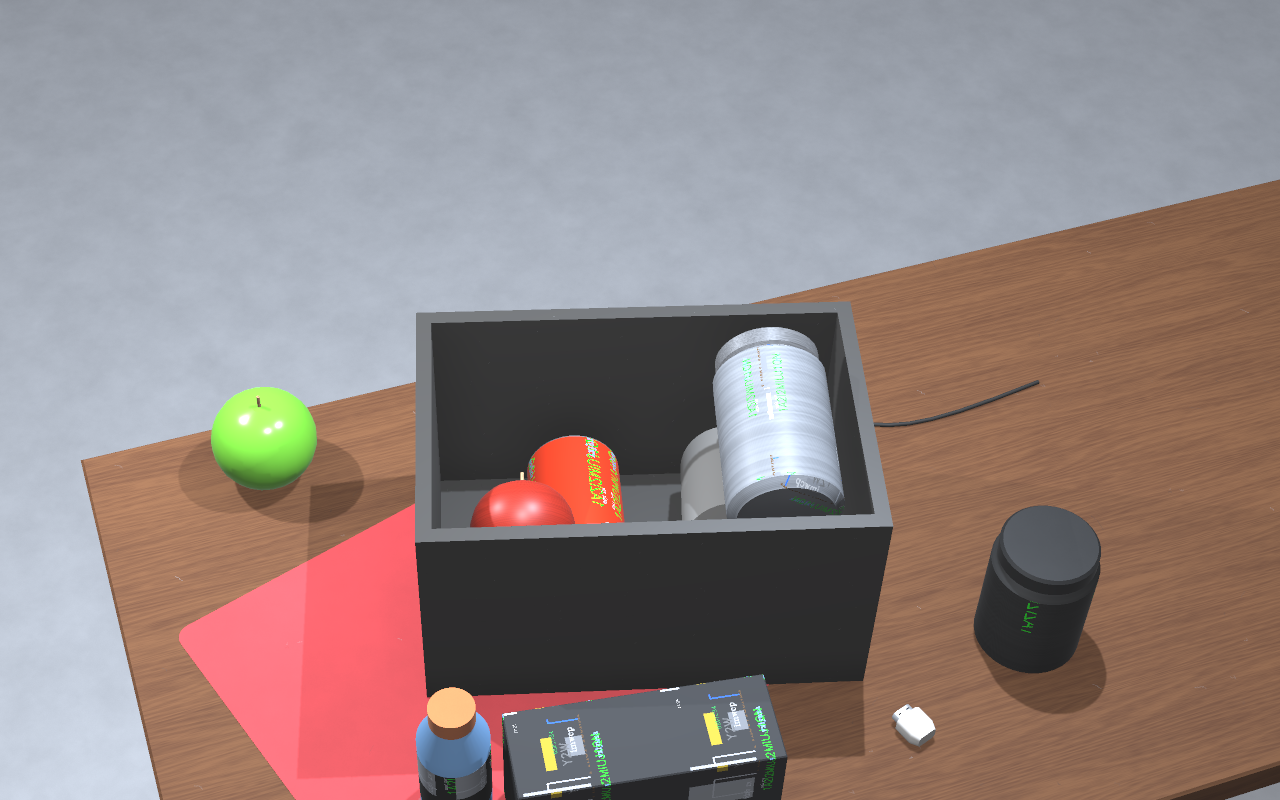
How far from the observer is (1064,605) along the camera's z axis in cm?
138.5

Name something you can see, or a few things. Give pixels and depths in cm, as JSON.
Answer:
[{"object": "bottle", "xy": [454, 749], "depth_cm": 129.0}, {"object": "plug", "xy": [914, 725], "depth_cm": 140.0}]

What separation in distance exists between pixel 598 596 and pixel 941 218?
60.22 inches

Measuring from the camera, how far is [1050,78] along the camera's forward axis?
2974mm

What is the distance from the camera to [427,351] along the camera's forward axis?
140.2 cm

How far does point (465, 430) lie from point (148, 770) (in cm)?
84.3

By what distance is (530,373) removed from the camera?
1.46 metres

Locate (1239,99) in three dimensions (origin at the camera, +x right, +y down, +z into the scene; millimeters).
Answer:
(850, -426, 2956)

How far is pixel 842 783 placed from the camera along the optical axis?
138.4cm

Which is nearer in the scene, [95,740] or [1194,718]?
[1194,718]

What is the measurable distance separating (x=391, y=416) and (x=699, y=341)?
27.4cm

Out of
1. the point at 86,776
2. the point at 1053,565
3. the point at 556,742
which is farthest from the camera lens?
the point at 86,776

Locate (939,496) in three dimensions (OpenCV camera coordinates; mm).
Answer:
(223, 72, 1553)

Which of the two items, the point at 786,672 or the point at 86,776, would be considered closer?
the point at 786,672

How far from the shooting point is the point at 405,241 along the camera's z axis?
106.54 inches

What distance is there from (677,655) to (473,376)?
244 millimetres

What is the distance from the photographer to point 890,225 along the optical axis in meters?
2.76

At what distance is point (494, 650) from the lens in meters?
1.38
